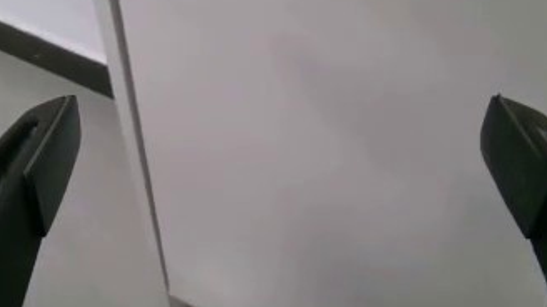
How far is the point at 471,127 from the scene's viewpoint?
232mm

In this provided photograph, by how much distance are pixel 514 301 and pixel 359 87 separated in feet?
0.570

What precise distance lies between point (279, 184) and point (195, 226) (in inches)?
4.66

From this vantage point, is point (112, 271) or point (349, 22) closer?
point (349, 22)

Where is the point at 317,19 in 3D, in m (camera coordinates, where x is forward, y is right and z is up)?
(0.219, 0.017, 0.054)

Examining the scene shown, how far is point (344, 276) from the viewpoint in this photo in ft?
1.267

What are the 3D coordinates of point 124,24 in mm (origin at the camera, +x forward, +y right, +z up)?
(266, -75, 65)

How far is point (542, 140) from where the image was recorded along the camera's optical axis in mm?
111

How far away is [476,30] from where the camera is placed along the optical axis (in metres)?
0.196

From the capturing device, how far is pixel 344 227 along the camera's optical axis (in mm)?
334

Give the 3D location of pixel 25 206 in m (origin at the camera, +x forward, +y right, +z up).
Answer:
(0.100, -0.047, -0.010)

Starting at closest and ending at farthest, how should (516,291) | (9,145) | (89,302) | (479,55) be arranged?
(9,145) → (479,55) → (516,291) → (89,302)

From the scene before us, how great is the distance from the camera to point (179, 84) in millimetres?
286

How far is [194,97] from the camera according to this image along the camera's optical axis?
290 mm

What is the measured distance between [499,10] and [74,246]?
2.295 feet

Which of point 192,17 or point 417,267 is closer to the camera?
point 192,17

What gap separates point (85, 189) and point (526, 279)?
0.652 metres

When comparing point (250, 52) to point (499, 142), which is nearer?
point (499, 142)

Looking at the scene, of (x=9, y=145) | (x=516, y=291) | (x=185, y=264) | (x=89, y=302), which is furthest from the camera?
(x=89, y=302)

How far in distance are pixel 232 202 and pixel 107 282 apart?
447 mm

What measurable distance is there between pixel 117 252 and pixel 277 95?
0.569 metres

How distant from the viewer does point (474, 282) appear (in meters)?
0.323

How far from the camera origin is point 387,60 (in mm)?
222
